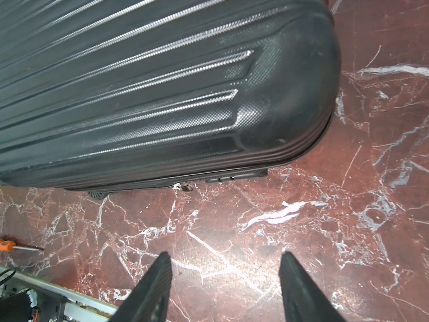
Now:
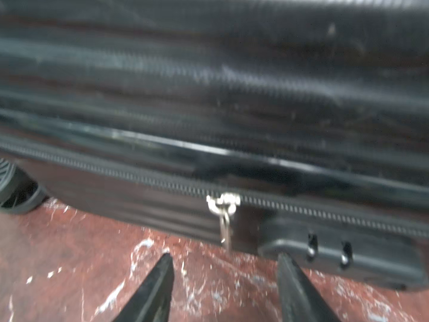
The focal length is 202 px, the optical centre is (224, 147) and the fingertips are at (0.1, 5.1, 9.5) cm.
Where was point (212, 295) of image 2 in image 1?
[211, 192]
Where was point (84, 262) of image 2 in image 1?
[156, 198]
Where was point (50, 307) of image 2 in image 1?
[154, 217]
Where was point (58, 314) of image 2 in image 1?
[158, 218]
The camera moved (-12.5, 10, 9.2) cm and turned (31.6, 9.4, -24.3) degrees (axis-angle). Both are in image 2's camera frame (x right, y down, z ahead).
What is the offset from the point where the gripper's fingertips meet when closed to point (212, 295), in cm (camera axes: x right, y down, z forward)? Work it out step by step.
In image 1: (211, 192)
Lens distortion: small
Without the rotation = (211, 192) rotated by (-31.6, -9.4, 24.3) degrees = (112, 320)
Disparity in x = 112 − 212 = -100 px
Pixels from centre = 112 − 224 = -112 px
Depth = (focal length × move right − pixels from centre × move ahead) ÷ disparity = (202 × (-12.5) − (-112) × 9.2) ÷ (-100) = (-2525 − (-1030.4)) ÷ (-100) = -1494.6 ÷ (-100) = 14.9 cm
Right of the camera ≈ -0.9 cm
Down from the camera ≈ 10.2 cm
From the fingertips = (right, down, depth) − fingertips = (-0.9, 10.2, 14.9) − (0.1, 5.1, 9.5) = (-1.0, 5.1, 5.4) cm
Would the fingertips close on that exact spot? no
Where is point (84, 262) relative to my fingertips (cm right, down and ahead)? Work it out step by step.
In image 1: (156, 198)
Lens distortion: small, but non-square pixels can throw off triangulation
Depth by eye ≈ 17.4 cm
Right of the camera ≈ -12.1 cm
Down from the camera ≈ 9.2 cm
From the fingertips = (right, down, depth) − fingertips = (-12.1, 9.2, 17.4) − (0.1, 5.1, 9.5) = (-12.2, 4.1, 7.9) cm
Would the fingertips close on that exact spot? no
